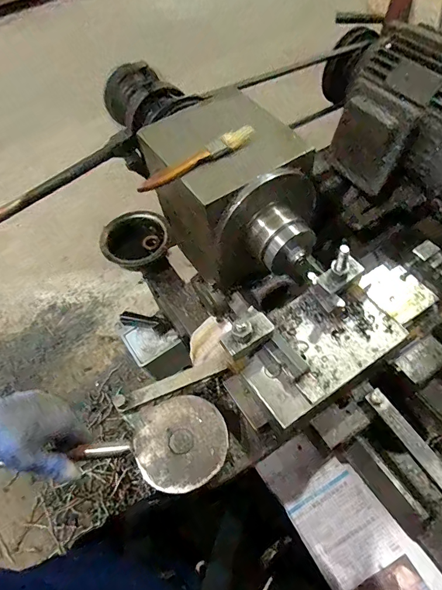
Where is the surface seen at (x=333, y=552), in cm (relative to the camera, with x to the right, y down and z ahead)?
(14.1, 32.3, 45.0)

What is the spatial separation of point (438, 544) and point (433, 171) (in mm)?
498

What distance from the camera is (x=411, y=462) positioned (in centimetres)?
41.4

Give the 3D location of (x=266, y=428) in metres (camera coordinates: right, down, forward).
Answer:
(0.051, 0.151, 0.414)

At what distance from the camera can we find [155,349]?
72.5cm

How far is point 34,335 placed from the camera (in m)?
1.614

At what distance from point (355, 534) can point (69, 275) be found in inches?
62.95

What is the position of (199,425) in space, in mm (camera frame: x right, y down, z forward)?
(-23, 142, 404)

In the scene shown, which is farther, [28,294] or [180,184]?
[28,294]

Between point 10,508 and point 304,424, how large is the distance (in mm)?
1211

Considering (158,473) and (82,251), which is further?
(82,251)

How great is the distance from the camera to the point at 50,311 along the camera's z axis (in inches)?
65.13

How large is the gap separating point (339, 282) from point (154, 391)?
24.2cm

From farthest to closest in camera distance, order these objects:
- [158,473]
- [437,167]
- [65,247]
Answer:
1. [65,247]
2. [437,167]
3. [158,473]

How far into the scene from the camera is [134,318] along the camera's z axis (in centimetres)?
71.9

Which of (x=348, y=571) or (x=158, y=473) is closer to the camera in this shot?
(x=158, y=473)

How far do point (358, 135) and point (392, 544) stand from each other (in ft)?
1.816

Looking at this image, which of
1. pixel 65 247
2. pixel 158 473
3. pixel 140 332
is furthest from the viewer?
pixel 65 247

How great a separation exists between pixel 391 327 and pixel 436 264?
132mm

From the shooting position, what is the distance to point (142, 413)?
0.426m

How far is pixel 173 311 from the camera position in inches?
28.67

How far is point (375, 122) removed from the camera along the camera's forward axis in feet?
1.765

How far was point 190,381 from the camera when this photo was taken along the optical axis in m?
0.426
